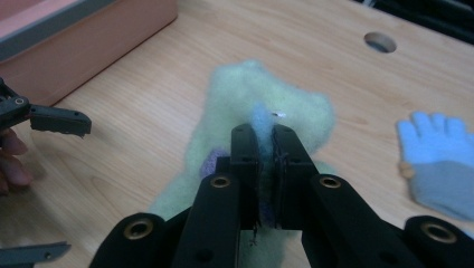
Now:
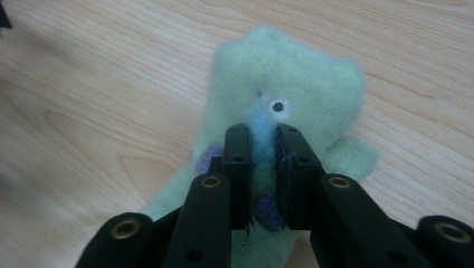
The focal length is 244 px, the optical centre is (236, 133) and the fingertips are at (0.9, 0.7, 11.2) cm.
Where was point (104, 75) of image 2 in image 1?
[132, 155]
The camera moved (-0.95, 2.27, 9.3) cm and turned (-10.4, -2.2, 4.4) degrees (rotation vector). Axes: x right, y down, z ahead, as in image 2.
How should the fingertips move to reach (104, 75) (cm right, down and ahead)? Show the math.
Match in image 1: (132, 155)
Lens distortion: small
Corrected for the turn = (132, 155) rotated by (10.4, 2.2, -4.4) degrees = (143, 118)
Disparity in y = 118 - 75 = 43 px
Pixels from centre = 118 - 133 = -15 px
Depth = (focal length · move down - pixels from centre · move ahead) / disparity = (244 · 2.27 - (-15) · 9.3) / 43 = (553.88 - (-139.5)) / 43 = 693.38 / 43 = 16.1 cm
Right of the camera = (x - centre x) · depth / focal length = (104 - 236) · 16.1 / 244 = -8.7 cm
Down from the camera = (y - centre y) · depth / focal length = (75 - 133) · 16.1 / 244 = -3.8 cm
From the fingertips = (right, down, depth) - fingertips = (-8.7, -3.8, 16.1) - (0.9, 0.7, 11.2) = (-9.6, -4.5, 4.9) cm
Would closing now pinch that exact spot? no
